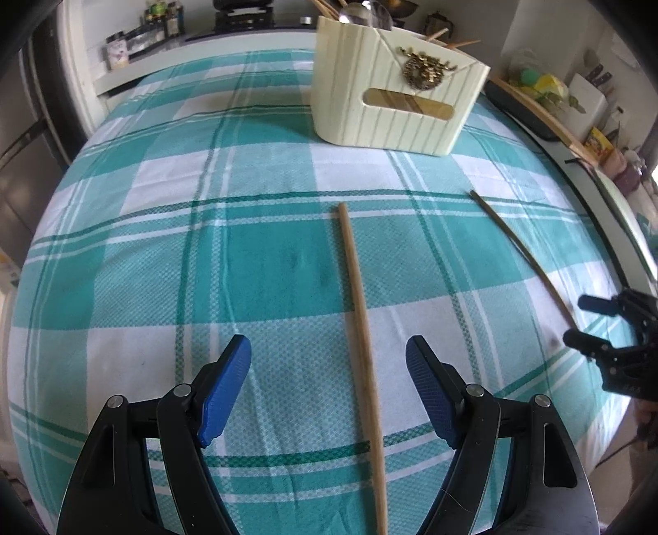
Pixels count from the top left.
1. What is the Euclidean distance between the point at x=510, y=133 and the dark chopstick seen at x=532, y=261? Use inches. Return JSON.
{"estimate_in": 14.5}
2. What is the Euclidean distance between the pale wooden chopstick seen at x=361, y=329 and the cream ribbed basket seen at x=390, y=102? Use inches. Return JSON.
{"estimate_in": 7.7}
3. What is the Euclidean distance between the point at x=344, y=389 and the point at x=297, y=312? Use inches. Return JSON.
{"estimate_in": 2.0}
4. What is the Euclidean distance between the point at x=522, y=299 and the point at x=404, y=445? Use inches. Return JSON.
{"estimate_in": 6.0}
5. What is the Euclidean distance between the point at x=386, y=287 and the point at x=139, y=116? Use inches. Return JSON.
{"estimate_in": 16.4}
6. Please report the distance between the lens and the point at x=386, y=287. Use inches. Return JSON.
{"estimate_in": 6.3}
7. please estimate depth for the cream ribbed basket seen at x=390, y=102
Use inches. Return JSON.
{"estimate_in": 7.4}
